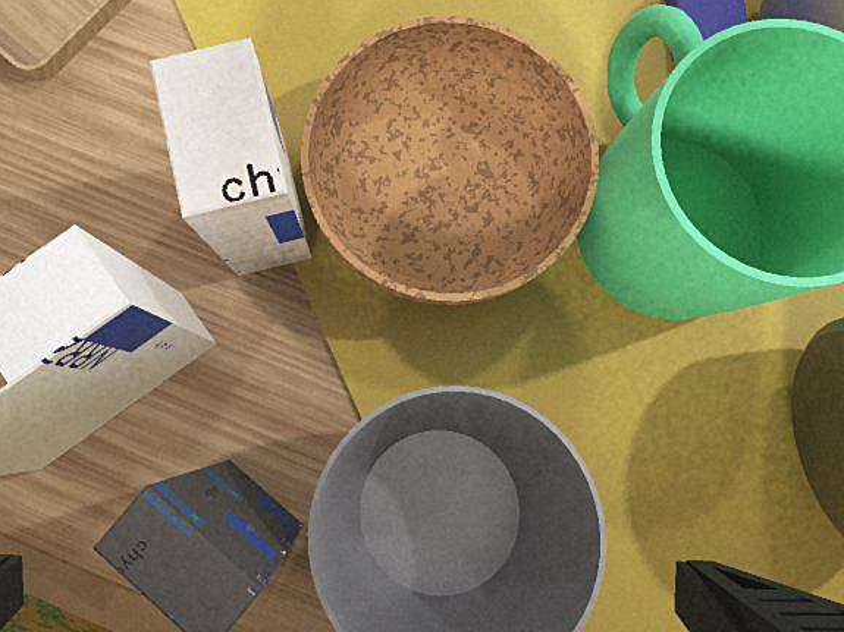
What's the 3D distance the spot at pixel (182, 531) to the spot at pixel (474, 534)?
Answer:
13.4 cm.
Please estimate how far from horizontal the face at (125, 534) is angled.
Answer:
0 degrees.
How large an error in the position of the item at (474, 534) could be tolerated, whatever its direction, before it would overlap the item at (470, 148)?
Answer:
3.3 cm.
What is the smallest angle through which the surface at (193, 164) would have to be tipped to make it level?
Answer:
0 degrees.
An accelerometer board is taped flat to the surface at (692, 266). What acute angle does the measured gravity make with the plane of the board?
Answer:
0 degrees.
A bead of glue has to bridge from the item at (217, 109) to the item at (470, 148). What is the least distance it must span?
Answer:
0.4 cm.
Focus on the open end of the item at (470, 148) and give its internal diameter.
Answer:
10.2 cm.
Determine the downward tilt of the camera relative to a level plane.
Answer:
82 degrees.
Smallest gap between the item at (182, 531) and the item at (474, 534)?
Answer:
0.7 cm.
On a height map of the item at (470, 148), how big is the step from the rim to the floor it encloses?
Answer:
3.6 cm.
